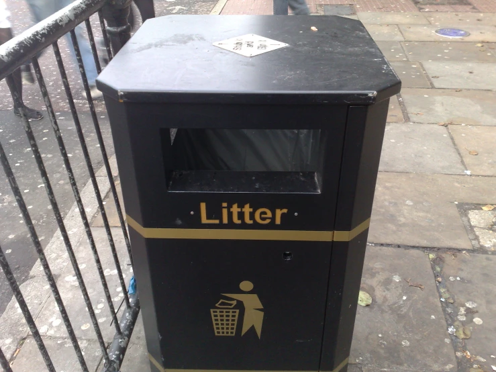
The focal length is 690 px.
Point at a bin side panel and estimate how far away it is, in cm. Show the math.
Pixel: (350, 220)
Edges: (332, 369), (368, 107)
Apparent size = sqrt((368 - 332)**2 + (369 - 107)**2) = 264 px
True size ~ 56.6 cm
Distance from the camera = focal length * true size / apparent size = 690 * 56.6 / 264 = 147.9 cm
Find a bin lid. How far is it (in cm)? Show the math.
Pixel: (255, 77)
Edges: (102, 72), (386, 61)
Apparent size = sqrt((386 - 102)**2 + (72 - 61)**2) = 284 px
True size ~ 59.7 cm
Distance from the camera = focal length * true size / apparent size = 690 * 59.7 / 284 = 145.0 cm
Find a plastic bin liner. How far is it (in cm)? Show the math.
Pixel: (246, 150)
Edges: (172, 149), (317, 150)
Apparent size = sqrt((317 - 172)**2 + (150 - 149)**2) = 145 px
True size ~ 34.2 cm
Distance from the camera = focal length * true size / apparent size = 690 * 34.2 / 145 = 162.7 cm
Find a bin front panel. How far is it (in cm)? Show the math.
Pixel: (239, 303)
Edges: (155, 299), (324, 308)
Apparent size = sqrt((324 - 155)**2 + (308 - 299)**2) = 169 px
True size ~ 39.5 cm
Distance from the camera = focal length * true size / apparent size = 690 * 39.5 / 169 = 161.3 cm
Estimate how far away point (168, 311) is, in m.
1.62
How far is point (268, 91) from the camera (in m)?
1.32
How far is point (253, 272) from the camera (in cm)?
155.2
